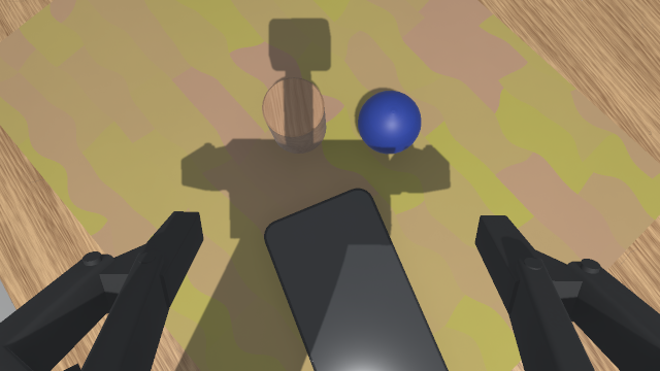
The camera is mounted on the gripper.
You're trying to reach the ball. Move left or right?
Right

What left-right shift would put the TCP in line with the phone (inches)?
Right: 0.3 inches

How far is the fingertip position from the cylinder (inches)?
5.1 inches

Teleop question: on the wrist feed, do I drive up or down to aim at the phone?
Down

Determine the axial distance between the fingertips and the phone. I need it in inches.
3.5 inches

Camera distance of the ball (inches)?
10.1 inches

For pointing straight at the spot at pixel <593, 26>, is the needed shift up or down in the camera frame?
Up

